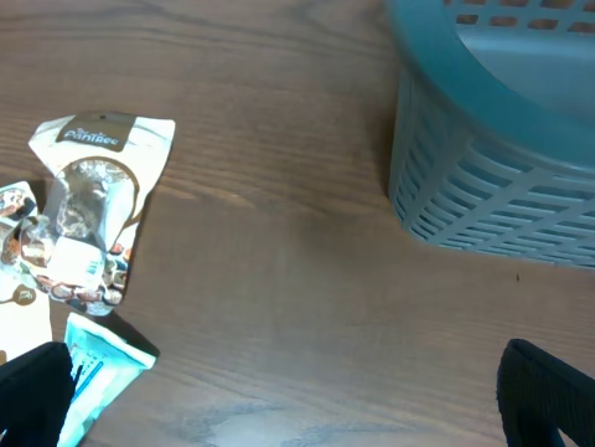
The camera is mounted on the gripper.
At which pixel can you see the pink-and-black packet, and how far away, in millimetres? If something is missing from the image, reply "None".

None

Give a pixel on a teal packet, and its distance along the optical axis in millimetres. If something is missing from the image, reply "None".

(99, 360), 336 millimeters

Say the depth of the brown packets near (93, 198). [millimetres] Roughly is fine. Leave out the unit. If something is missing from the image, reply "None".

389

For this image, determine the depth of point (383, 62). [millimetres] Roughly is fine. Leave out the unit.

462

